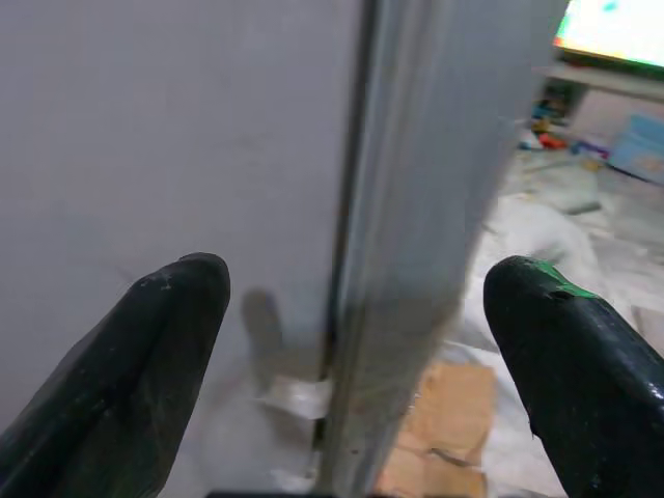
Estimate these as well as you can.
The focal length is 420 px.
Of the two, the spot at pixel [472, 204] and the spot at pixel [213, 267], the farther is the spot at pixel [472, 204].
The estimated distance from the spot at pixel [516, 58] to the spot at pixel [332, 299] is 9.6 cm.
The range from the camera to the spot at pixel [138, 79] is 7.6 cm.
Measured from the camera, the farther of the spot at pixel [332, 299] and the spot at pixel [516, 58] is the spot at pixel [332, 299].
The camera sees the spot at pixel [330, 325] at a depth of 16.4 cm.
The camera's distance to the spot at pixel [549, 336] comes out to 7.3 cm.
